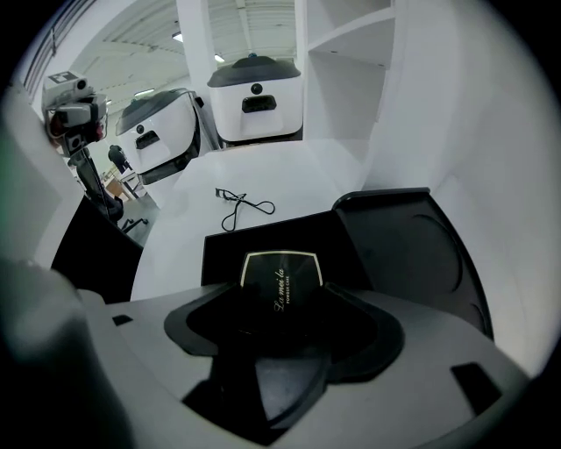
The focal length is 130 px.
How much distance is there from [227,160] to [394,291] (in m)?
0.393

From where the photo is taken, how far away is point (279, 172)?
0.265m

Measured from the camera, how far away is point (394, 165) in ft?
0.418

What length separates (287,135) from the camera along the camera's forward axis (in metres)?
0.671

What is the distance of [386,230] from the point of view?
0.312 feet

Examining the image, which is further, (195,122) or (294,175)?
(195,122)

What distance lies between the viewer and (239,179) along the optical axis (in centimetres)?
26.1

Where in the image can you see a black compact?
[280, 279]

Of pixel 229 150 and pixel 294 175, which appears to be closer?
pixel 294 175

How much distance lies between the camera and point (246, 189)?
0.239 metres

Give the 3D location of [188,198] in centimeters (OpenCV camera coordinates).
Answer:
(-19.4, -5.0, 24.0)

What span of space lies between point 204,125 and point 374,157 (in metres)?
1.273

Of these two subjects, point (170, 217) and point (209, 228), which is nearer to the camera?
point (209, 228)

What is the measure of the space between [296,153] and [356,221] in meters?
0.272

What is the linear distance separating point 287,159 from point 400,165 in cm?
23.1

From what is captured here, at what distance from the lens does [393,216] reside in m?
0.102

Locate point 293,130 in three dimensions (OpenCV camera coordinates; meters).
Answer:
(0.066, -0.517, 0.653)

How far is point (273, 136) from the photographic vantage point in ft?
2.141
